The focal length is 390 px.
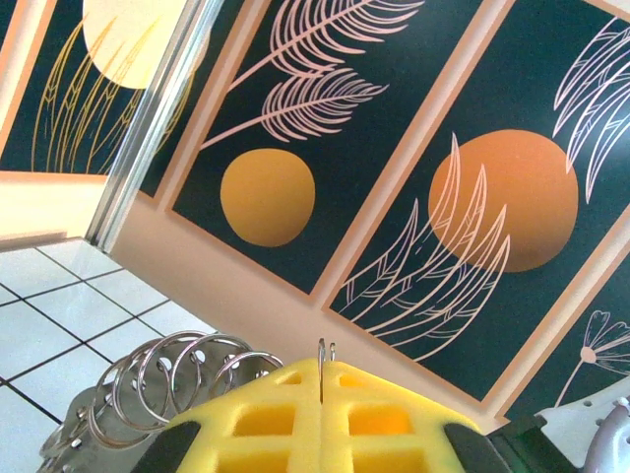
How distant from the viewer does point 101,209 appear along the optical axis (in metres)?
0.733

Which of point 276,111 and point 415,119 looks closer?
point 415,119

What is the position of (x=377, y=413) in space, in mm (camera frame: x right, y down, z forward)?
(12, 32, 72)

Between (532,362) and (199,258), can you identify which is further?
(199,258)

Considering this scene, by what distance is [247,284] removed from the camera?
728 mm

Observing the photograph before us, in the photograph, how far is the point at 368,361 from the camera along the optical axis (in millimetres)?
700

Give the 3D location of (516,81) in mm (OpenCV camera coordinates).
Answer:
(313, -242, 595)

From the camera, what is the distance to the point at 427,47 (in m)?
0.613

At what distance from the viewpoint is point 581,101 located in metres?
0.582

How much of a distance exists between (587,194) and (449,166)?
212 millimetres

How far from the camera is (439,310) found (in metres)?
0.666

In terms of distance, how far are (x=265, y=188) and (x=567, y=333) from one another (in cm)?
56.2

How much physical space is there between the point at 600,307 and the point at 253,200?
23.71 inches

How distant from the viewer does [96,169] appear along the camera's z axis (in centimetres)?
67.7

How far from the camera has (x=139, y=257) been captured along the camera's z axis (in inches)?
30.12

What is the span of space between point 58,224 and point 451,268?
674mm

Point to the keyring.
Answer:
(167,379)

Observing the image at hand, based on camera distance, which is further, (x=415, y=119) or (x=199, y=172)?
(x=199, y=172)
